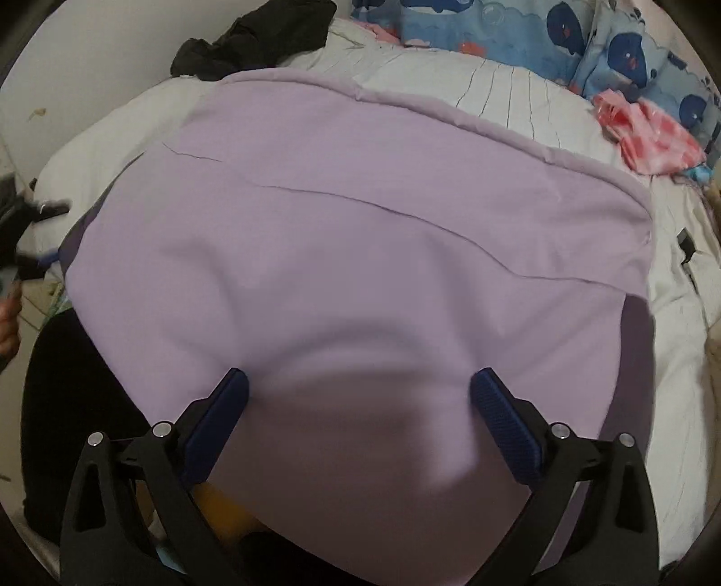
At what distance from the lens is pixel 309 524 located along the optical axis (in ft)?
0.261

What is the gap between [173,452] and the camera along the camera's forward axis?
56mm

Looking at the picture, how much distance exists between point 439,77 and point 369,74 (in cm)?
18.6

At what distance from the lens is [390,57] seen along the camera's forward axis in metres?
0.626

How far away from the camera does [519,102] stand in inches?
18.63

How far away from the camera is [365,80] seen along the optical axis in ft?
1.818

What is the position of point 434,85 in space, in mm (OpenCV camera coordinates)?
(180, -491, 519)

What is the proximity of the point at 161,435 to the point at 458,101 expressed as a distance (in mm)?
664

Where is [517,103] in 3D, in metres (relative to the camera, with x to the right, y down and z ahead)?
(0.375, -0.440, 0.468)

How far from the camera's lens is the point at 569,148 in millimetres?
361

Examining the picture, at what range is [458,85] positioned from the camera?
516mm

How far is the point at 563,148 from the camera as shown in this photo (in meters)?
0.362

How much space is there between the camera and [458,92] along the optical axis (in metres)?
0.496

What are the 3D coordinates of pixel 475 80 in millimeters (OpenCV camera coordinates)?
(307, -551, 530)
